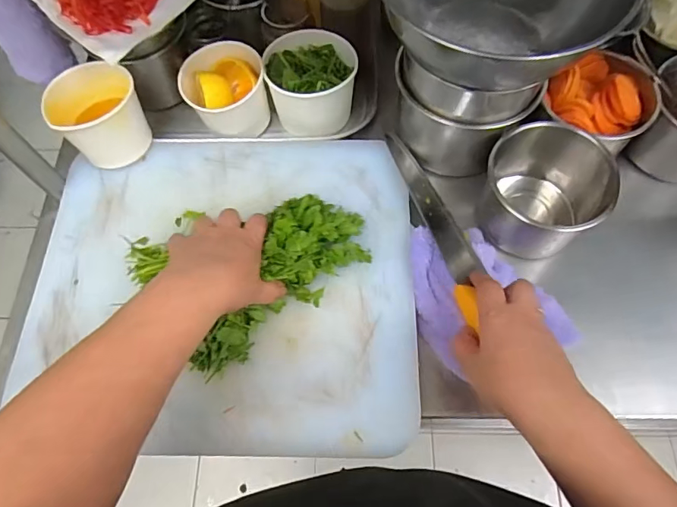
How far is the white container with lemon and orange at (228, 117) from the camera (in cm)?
56.0
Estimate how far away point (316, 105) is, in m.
0.533
